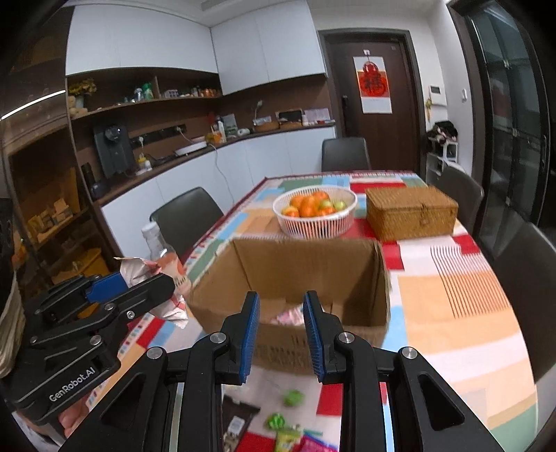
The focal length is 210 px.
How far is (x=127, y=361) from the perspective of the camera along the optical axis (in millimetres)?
314

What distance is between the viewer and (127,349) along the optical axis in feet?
1.117

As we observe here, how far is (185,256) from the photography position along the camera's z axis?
24.93 inches

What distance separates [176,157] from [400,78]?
2.382 meters

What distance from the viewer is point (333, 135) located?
176.2cm

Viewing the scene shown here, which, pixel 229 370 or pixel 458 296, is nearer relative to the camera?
pixel 229 370

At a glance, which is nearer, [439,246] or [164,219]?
[439,246]

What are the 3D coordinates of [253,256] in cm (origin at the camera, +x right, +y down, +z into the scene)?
(-4.7, 2.9, 36.2)

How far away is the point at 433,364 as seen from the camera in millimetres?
228

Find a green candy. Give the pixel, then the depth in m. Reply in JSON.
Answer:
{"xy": [293, 398], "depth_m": 0.241}

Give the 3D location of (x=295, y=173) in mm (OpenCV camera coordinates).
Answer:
(140, -654, 2062)

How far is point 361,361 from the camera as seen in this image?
61 millimetres

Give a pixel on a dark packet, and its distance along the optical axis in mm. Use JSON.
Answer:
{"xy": [236, 421], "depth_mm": 212}

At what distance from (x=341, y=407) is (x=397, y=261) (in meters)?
0.346

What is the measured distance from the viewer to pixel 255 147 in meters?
2.011

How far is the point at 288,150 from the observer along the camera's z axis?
194.9cm

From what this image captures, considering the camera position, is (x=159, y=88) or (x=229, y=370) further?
(x=159, y=88)

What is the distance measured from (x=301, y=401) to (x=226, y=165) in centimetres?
179.6

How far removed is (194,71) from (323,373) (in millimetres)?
2147
